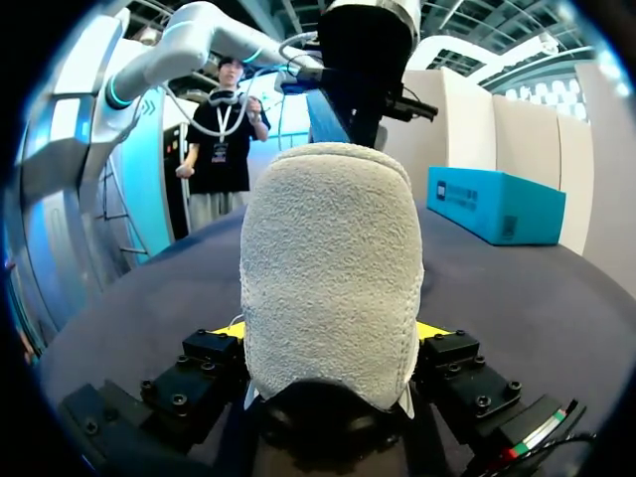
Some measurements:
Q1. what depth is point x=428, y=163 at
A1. 150.8cm

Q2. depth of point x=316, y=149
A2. 7.2cm

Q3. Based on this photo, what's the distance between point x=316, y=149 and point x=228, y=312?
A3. 16.6cm

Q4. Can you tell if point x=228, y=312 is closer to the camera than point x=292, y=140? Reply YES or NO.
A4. YES

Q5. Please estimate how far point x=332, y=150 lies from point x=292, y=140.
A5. 182.5cm

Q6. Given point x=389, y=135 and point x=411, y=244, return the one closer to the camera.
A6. point x=411, y=244

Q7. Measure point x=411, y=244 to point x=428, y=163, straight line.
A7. 176.5cm

